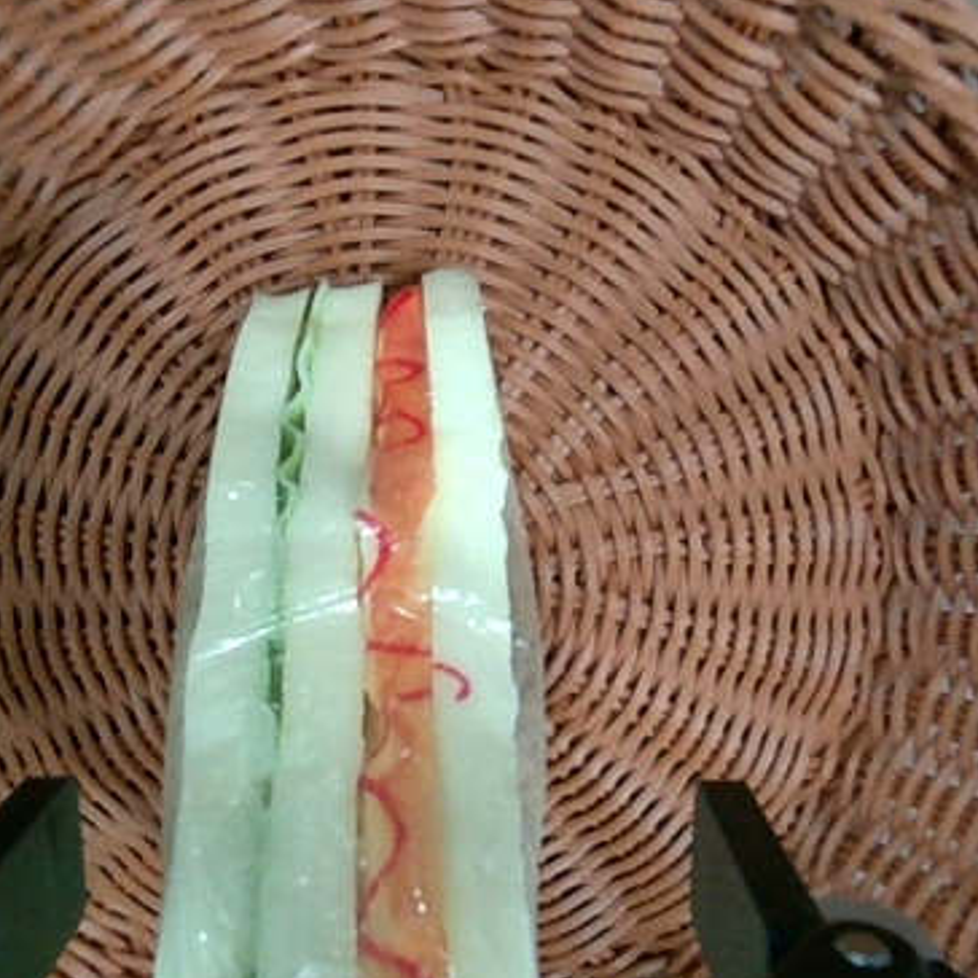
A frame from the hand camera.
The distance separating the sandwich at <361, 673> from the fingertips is 2.4 cm.
